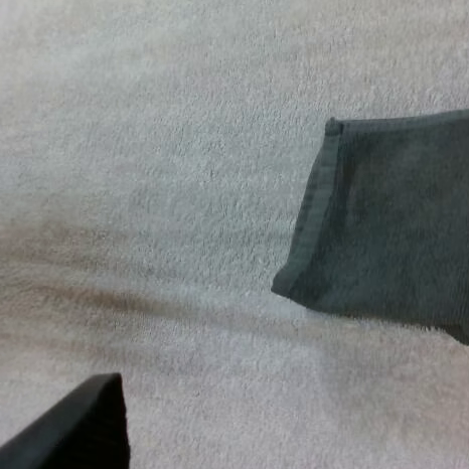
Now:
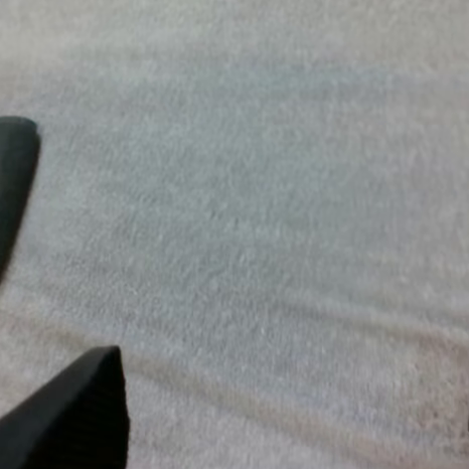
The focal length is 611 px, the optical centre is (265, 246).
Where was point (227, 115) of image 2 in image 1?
[216, 88]
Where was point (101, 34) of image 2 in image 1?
[105, 43]
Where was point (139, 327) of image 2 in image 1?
[158, 278]
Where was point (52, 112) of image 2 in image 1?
[71, 115]
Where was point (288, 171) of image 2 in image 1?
[270, 125]
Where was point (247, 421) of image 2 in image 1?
[254, 337]
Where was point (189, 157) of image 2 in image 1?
[187, 130]
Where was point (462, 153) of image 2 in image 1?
[412, 80]
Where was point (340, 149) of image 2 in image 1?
[311, 97]
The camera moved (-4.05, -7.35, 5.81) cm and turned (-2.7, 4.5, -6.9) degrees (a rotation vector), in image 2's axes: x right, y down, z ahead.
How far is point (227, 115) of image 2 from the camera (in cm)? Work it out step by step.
Same point in image 1: (216, 88)
Lens distortion: small
With the camera's turn undone = (216, 88) rotated by (2.7, -4.5, 6.9) degrees = (188, 48)
Parallax in y = 48 - 115 = -67 px
Pixels from centre = 48 - 246 = -198 px
Depth = (focal length × move down - pixels from centre × move ahead) / parallax = (611 × (-7.35) - (-198) × 5.81) / (-67) = (-4490.85 - (-1150.38)) / (-67) = -3340.47 / (-67) = 49.9 cm
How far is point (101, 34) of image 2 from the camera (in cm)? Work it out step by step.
Same point in image 1: (105, 43)
Lens distortion: small
With the camera's turn undone = (105, 43) rotated by (2.7, -4.5, 6.9) degrees = (78, -16)
Parallax in y = -16 - 34 = -50 px
Pixels from centre = -16 - 246 = -262 px
Depth = (focal length × move down - pixels from centre × move ahead) / parallax = (611 × (-7.35) - (-262) × 5.81) / (-50) = (-4490.85 - (-1522.22)) / (-50) = -2968.63 / (-50) = 59.4 cm
